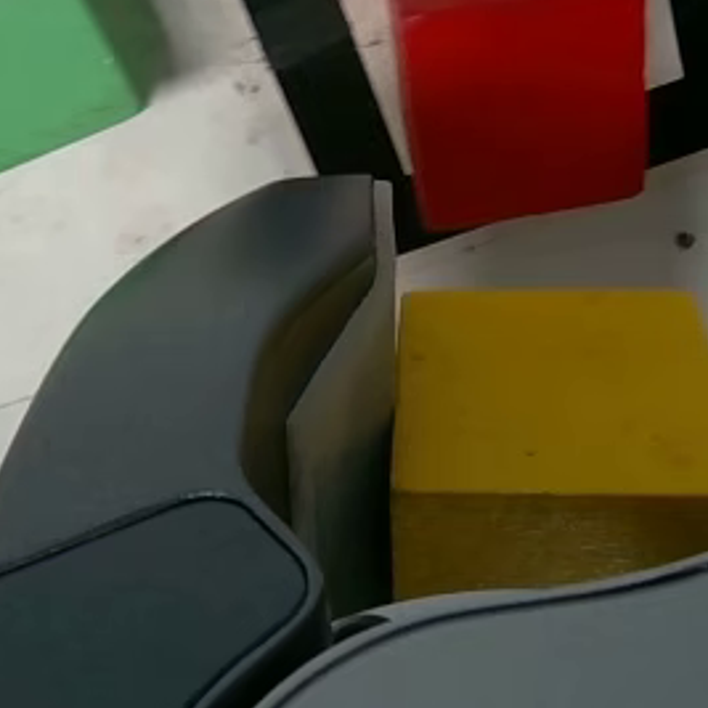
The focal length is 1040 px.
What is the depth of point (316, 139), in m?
0.217
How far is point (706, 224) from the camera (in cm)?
23.7
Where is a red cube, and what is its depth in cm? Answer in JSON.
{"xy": [518, 70], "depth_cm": 17.1}
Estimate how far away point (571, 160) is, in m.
0.181
